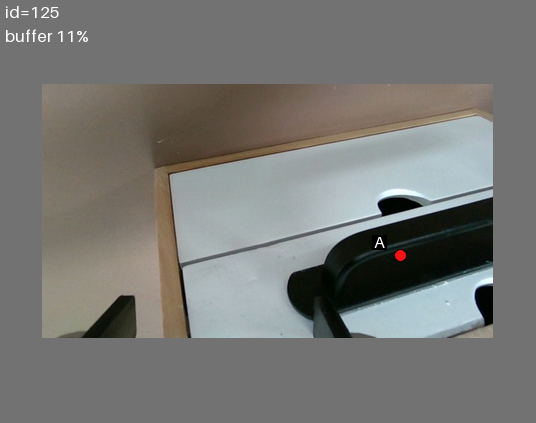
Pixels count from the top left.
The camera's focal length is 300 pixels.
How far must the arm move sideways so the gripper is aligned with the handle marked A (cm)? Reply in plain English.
I need to move sideways to line up with the handle marked A, and the move is 9.6 cm right.

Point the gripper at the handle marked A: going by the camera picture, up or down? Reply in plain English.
For the fingers to point right at the handle marked A, the wrist-cam view says move up.

